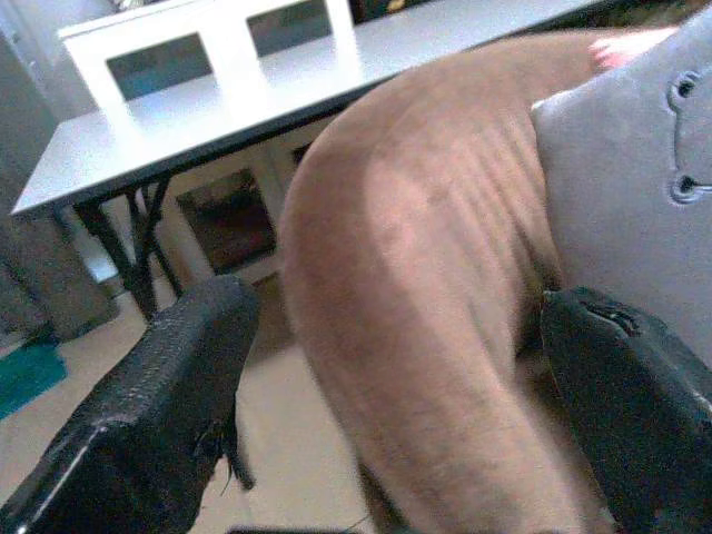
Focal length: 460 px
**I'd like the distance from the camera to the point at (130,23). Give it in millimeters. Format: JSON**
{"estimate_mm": 1015}

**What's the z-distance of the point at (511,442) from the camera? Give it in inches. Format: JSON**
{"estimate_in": 13.0}

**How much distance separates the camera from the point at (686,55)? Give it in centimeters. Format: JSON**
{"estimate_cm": 30.1}

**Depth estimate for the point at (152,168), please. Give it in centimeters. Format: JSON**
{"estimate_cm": 57.1}

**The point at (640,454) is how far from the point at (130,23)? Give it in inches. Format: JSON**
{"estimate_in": 49.3}

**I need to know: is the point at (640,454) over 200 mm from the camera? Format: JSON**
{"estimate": false}

